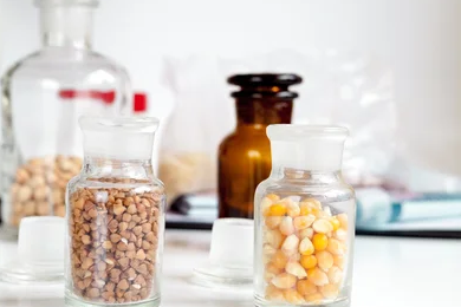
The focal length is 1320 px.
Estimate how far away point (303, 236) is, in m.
0.537
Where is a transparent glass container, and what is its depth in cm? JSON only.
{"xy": [53, 102], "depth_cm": 72.8}
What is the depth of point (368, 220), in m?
0.715
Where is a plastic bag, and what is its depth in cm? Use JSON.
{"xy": [315, 104], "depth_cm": 81.4}
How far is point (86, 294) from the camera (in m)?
0.542
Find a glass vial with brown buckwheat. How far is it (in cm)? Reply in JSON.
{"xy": [115, 221], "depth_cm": 53.9}
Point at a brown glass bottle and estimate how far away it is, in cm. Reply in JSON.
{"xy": [251, 139], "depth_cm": 66.8}
